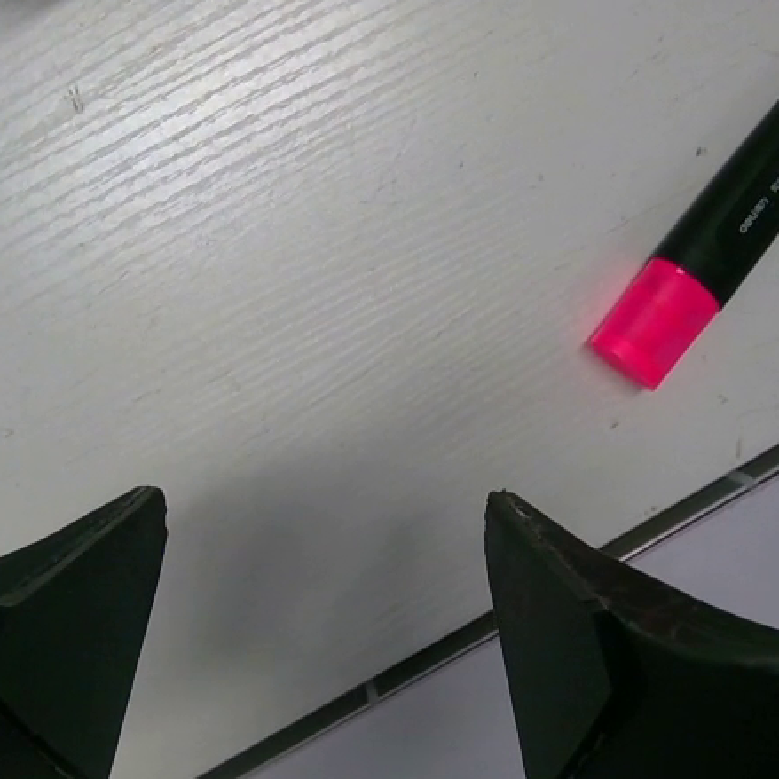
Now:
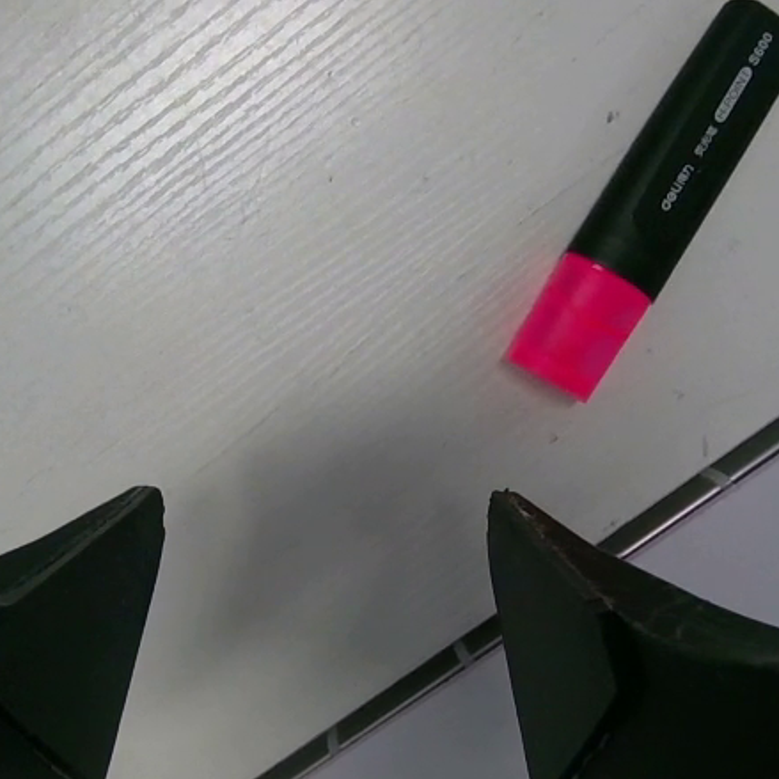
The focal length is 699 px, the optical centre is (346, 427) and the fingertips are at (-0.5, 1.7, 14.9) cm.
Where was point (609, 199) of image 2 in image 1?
[694, 217]
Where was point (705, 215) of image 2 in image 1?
[769, 245]
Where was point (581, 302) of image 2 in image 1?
[663, 300]
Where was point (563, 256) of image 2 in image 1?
[649, 260]
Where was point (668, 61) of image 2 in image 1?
[752, 112]
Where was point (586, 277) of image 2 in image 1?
[669, 279]
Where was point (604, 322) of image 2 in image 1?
[679, 320]
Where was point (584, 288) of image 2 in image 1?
[667, 288]
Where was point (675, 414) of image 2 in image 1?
[717, 416]
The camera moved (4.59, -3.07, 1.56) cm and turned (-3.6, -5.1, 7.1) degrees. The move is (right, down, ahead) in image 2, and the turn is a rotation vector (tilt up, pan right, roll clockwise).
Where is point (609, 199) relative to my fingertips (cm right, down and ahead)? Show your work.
In image 1: (694, 217)
Lens distortion: small
Without the rotation = (694, 217) rotated by (3.6, 5.1, -7.1) degrees = (751, 107)
Shift in x = 751 - 609 = 142 px
Pixels from centre = 751 - 346 = 405 px
Depth = (focal length · move right - pixels from centre · move ahead) / shift = (699 · 4.59 - 405 · 1.56) / 142 = (3208.41 - 631.8) / 142 = 2576.61 / 142 = 18.1 cm
Right of the camera = (x - centre x) · depth / focal length = (609 - 346) · 18.1 / 699 = 6.8 cm
Down from the camera = (y - centre y) · depth / focal length = (199 - 427) · 18.1 / 699 = -5.9 cm
From the fingertips = (right, down, depth) - fingertips = (6.8, -5.9, 18.1) - (-0.5, 1.7, 14.9) = (7.3, -7.6, 3.2) cm
Between the fingers? no
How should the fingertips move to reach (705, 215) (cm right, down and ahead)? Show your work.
In image 1: (769, 245)
Lens distortion: small
Without the rotation = (769, 245) rotated by (3.6, 5.1, -7.1) degrees = (838, 125)
Shift in x = 838 - 705 = 133 px
Pixels from centre = 838 - 346 = 492 px
Depth = (focal length · move right - pixels from centre · move ahead) / shift = (699 · 4.59 - 492 · 1.56) / 133 = (3208.41 - 767.52) / 133 = 2440.89 / 133 = 18.4 cm
Right of the camera = (x - centre x) · depth / focal length = (705 - 346) · 18.4 / 699 = 9.5 cm
Down from the camera = (y - centre y) · depth / focal length = (215 - 427) · 18.4 / 699 = -5.6 cm
From the fingertips = (right, down, depth) - fingertips = (9.5, -5.6, 18.4) - (-0.5, 1.7, 14.9) = (10.0, -7.3, 3.5) cm
Between the fingers? no
